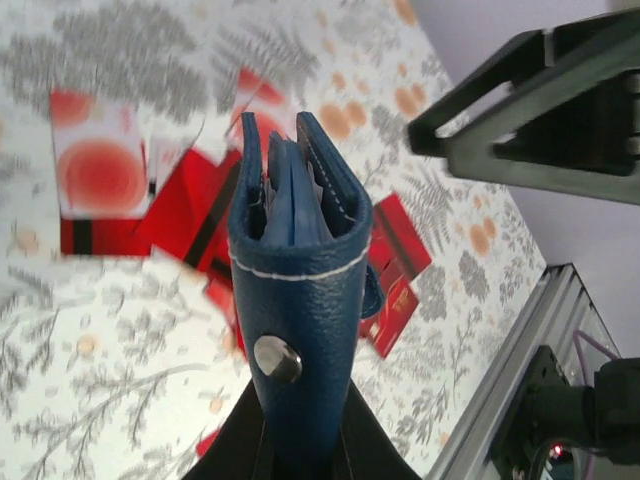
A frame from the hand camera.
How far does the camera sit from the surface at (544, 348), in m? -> Approximately 0.564m.
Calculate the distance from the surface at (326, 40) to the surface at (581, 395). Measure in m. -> Approximately 0.463m.
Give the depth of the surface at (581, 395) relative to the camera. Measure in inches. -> Approximately 18.2in.
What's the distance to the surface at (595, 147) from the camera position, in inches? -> Approximately 6.8in.
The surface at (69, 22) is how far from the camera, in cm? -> Approximately 28.6cm.
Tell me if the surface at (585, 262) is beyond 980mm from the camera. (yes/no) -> No.
